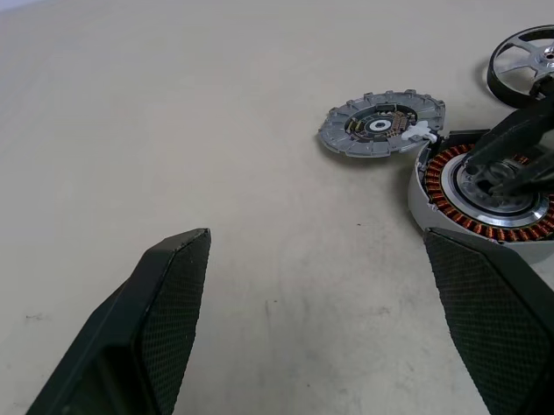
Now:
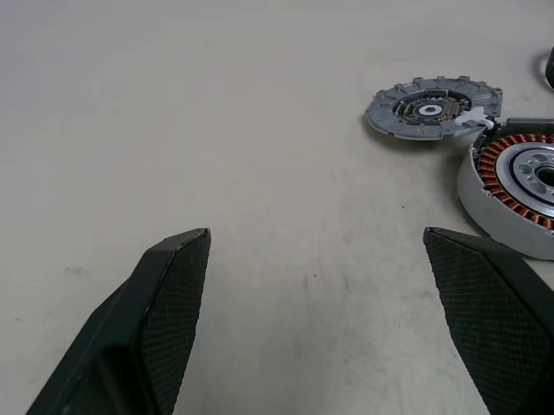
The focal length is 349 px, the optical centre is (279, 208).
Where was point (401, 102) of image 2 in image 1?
[352, 119]
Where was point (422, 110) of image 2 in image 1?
[372, 126]
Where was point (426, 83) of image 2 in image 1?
[376, 98]
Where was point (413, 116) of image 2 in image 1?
[364, 133]
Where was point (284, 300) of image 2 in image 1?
[246, 329]
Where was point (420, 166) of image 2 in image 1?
[373, 182]
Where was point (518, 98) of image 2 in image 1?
[463, 106]
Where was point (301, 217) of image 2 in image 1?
[261, 242]
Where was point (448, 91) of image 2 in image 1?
[396, 105]
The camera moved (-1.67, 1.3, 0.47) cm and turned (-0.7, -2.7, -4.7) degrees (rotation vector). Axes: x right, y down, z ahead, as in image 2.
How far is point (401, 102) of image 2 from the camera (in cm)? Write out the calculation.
Same point in image 1: (352, 119)
Lens distortion: small
Without the rotation = (352, 119) rotated by (0.7, 2.7, 4.7) degrees = (377, 120)
Shift in x = 377 - 401 = -24 px
Pixels from centre = 377 - 279 = 98 px
Depth = (focal length * move right - pixels from centre * move ahead) / shift = (349 * (-1.67) - 98 * 0.47) / (-24) = (-582.83 - 46.06) / (-24) = -628.89 / (-24) = 26.2 cm
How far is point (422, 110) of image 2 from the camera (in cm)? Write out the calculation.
Same point in image 1: (372, 126)
Lens distortion: small
Without the rotation = (372, 126) rotated by (0.7, 2.7, 4.7) degrees = (397, 129)
Shift in x = 397 - 422 = -25 px
Pixels from centre = 397 - 279 = 118 px
Depth = (focal length * move right - pixels from centre * move ahead) / shift = (349 * (-1.67) - 118 * 0.47) / (-25) = (-582.83 - 55.46) / (-25) = -638.29 / (-25) = 25.5 cm
